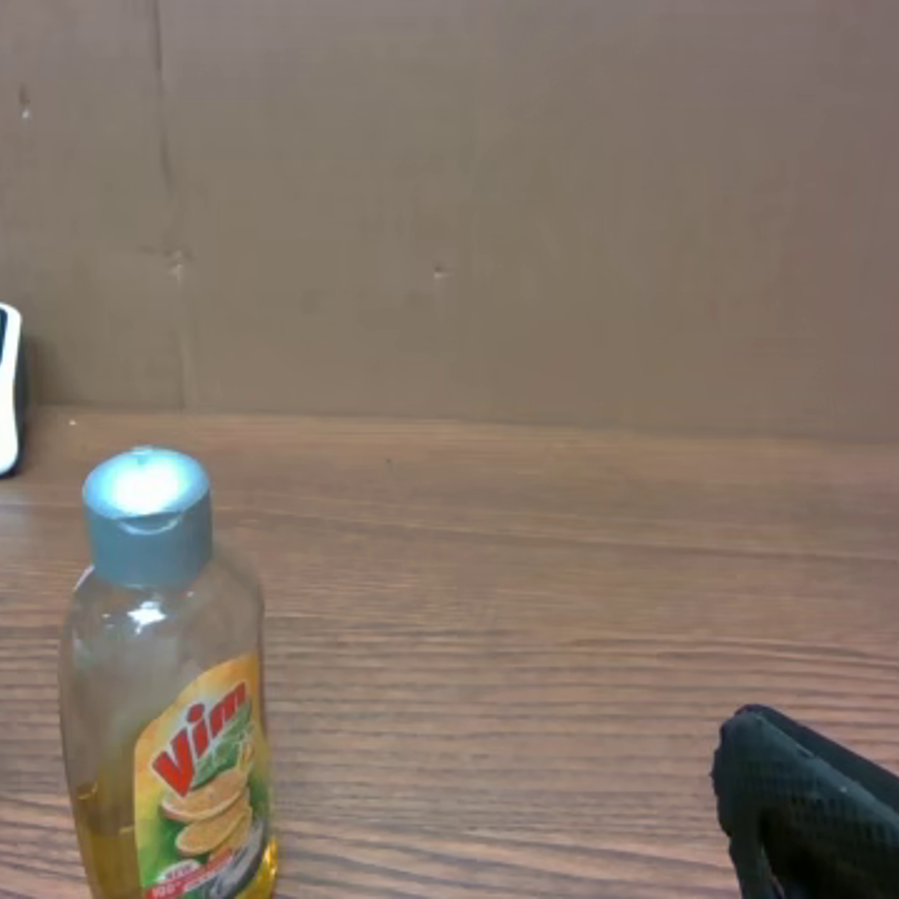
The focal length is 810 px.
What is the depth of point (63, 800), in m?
0.307
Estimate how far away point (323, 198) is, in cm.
56.8
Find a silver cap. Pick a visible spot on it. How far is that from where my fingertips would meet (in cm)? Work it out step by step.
Where the fingertips would meet: at (328, 743), depth ≈ 9.5 cm
Silver cap: at (151, 523), depth ≈ 19.1 cm
Ahead = object depth − fingertip depth = 19.1 − 9.5 = 9.6 cm
Right of the fingertips ≈ -4.2 cm
Down from the fingertips ≈ -1.7 cm
Total distance = √(ahead² + right² + down²) = √(9.6² + (-4.2)² + (-1.7)²) = 10.6 cm
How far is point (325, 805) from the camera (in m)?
0.306
